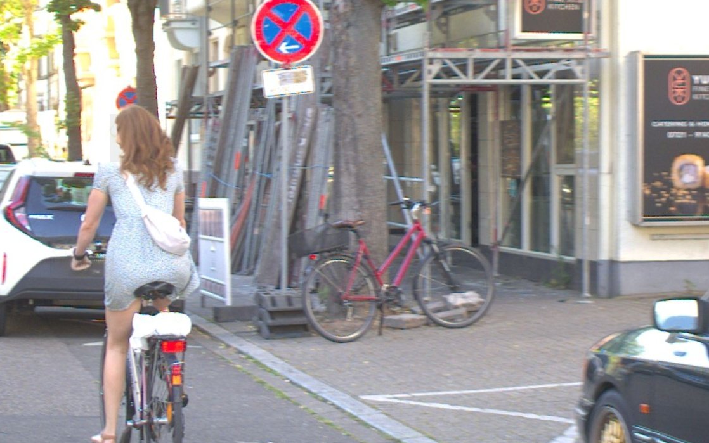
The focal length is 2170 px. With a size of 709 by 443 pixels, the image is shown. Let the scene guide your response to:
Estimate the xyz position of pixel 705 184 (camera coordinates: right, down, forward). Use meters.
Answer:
(3.25, -0.34, 20.20)

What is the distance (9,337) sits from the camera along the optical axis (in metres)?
18.3

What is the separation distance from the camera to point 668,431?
26.8 ft

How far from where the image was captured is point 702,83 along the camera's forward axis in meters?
20.1

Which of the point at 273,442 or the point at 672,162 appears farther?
the point at 672,162

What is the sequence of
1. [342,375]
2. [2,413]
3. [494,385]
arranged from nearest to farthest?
1. [2,413]
2. [494,385]
3. [342,375]

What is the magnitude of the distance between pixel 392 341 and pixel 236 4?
950 inches

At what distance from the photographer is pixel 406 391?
14487 mm

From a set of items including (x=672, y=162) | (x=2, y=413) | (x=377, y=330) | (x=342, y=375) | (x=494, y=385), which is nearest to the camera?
(x=2, y=413)

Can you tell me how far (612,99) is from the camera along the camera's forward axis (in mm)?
20948

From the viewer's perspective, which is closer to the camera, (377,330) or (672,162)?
(377,330)

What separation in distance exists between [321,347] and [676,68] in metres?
4.82

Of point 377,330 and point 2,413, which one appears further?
point 377,330

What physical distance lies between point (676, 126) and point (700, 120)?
0.23 meters

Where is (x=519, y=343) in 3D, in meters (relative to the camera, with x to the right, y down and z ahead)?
(1.29, 0.95, 17.06)

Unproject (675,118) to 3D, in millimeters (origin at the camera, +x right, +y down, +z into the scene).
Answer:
(2968, -941, 20121)

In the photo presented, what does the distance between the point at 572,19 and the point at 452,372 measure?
6057mm

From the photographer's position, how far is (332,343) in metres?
17.7

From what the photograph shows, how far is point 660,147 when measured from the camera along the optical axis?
20119mm

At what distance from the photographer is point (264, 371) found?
632 inches

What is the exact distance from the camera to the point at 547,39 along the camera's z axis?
20442 mm

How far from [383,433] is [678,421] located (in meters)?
4.58

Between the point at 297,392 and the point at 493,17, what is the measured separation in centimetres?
1145
